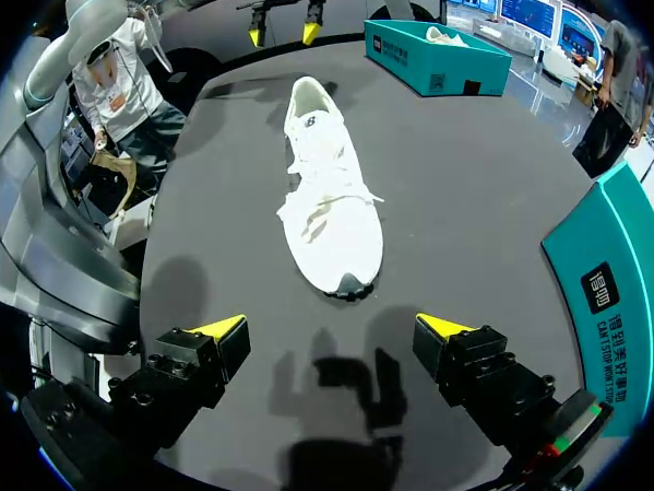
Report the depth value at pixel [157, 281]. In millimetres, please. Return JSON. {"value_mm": 291}
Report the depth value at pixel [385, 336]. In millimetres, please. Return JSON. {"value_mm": 222}
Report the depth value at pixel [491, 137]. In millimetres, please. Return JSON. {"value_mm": 336}
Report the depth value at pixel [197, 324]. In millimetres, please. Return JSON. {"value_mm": 253}
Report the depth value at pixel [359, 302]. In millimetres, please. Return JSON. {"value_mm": 243}
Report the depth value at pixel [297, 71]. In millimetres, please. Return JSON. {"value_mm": 571}
